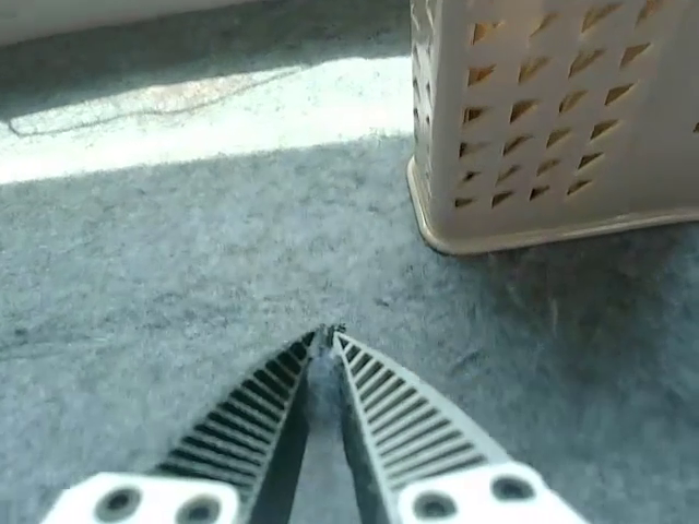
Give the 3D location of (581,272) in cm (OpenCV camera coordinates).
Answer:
(10.0, 0.5, 21.3)

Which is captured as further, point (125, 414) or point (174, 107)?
point (174, 107)

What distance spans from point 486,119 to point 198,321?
0.145 m

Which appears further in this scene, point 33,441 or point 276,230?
point 276,230

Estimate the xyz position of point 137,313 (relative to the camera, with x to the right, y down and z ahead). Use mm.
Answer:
(-97, 24, 225)

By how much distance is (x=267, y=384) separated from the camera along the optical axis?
0.351ft

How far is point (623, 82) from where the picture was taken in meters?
0.159

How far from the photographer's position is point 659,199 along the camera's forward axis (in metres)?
0.212

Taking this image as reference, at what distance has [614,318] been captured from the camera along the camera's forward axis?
0.651 feet

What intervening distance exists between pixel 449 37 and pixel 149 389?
171mm

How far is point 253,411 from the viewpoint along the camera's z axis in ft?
0.322

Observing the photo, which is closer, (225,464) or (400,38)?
(225,464)

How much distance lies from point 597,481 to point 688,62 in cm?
13.8

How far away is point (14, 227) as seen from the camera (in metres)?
0.269

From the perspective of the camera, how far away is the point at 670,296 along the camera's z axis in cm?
20.2

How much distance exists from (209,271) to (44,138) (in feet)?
0.571

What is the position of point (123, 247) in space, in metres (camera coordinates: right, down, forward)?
(-0.114, -0.007, 0.251)

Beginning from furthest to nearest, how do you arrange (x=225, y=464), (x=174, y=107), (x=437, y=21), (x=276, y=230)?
(x=174, y=107), (x=276, y=230), (x=437, y=21), (x=225, y=464)

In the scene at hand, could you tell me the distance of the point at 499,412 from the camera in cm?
18.1

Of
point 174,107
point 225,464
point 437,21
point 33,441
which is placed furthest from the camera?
point 174,107

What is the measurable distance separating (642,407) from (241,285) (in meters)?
0.168

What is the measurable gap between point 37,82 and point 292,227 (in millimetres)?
256

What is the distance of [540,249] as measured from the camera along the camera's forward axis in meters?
0.222
